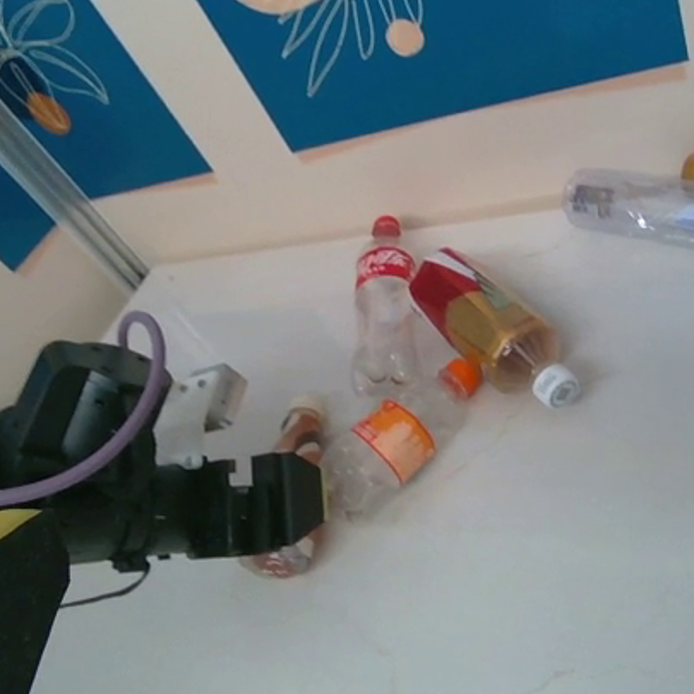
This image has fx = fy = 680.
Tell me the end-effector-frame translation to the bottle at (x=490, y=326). 0.080 meters right; 0.181 meters down; 0.398 meters forward
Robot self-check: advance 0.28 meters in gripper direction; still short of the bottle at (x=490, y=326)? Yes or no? yes
